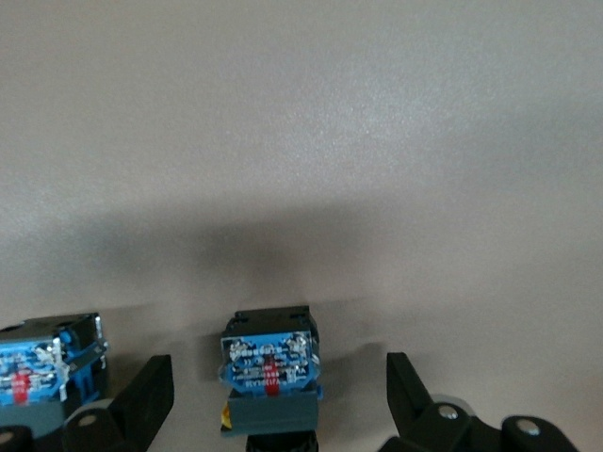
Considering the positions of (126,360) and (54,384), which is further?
(126,360)

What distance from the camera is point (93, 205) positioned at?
0.500 feet

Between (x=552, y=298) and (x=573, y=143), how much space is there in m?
0.066

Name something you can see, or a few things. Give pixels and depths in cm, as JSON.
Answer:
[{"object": "button", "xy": [268, 368], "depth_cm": 13.4}]

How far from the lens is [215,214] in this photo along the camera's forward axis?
0.502 feet

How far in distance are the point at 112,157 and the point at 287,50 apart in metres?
0.084

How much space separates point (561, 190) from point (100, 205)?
0.637 feet

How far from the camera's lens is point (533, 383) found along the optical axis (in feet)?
0.531

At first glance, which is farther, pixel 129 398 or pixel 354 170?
pixel 354 170

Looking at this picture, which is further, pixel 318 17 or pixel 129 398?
pixel 318 17

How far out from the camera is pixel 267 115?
0.148 meters

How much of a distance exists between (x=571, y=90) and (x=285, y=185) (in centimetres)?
12.3

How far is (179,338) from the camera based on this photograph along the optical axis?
0.523 feet

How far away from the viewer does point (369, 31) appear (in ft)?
0.473

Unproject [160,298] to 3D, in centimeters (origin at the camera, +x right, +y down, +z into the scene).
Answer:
(-6.2, 3.1, 15.7)

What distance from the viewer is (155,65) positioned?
5.73 inches

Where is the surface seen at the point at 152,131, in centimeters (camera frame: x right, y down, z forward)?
(-6.2, -3.9, 14.9)

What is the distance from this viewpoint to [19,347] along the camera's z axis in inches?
5.31
